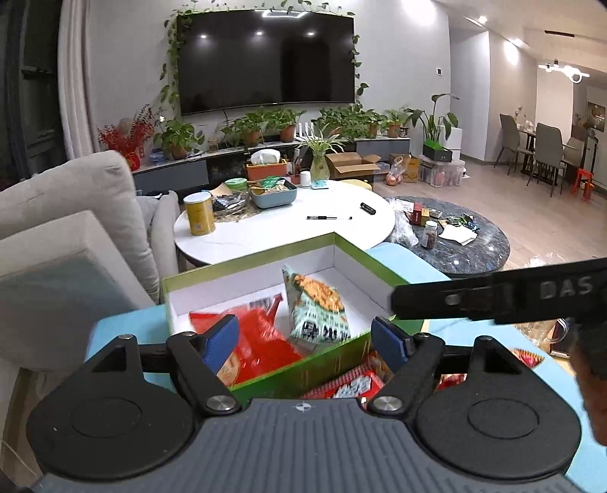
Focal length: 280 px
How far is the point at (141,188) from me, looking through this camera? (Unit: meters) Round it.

1.98 meters

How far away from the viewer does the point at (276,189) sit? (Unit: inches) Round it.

40 inches

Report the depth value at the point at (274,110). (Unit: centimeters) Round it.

228 centimeters

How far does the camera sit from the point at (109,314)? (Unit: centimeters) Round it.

42 centimeters

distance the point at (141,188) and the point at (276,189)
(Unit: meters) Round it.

1.57 meters

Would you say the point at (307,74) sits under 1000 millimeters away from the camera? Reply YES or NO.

NO

